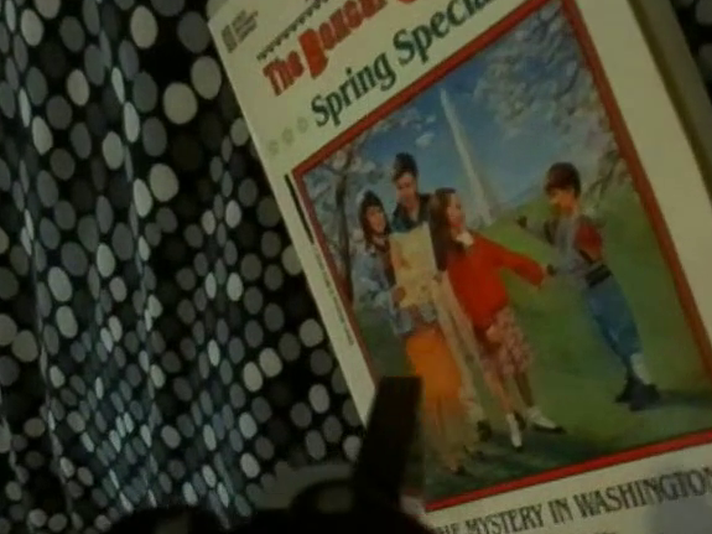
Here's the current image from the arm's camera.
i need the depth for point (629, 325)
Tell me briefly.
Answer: Estimated at 20.3 centimetres.
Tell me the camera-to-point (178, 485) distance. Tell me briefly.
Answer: The depth is 35.0 centimetres.
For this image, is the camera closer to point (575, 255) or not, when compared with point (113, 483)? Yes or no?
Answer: Yes
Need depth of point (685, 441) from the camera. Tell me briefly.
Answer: It's roughly 19.5 centimetres from the lens.
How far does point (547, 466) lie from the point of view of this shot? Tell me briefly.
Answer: Close to 22.5 centimetres.
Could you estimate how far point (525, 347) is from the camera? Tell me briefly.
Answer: 22.4 centimetres, roughly.
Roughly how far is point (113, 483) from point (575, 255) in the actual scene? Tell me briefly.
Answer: About 25.3 centimetres apart.
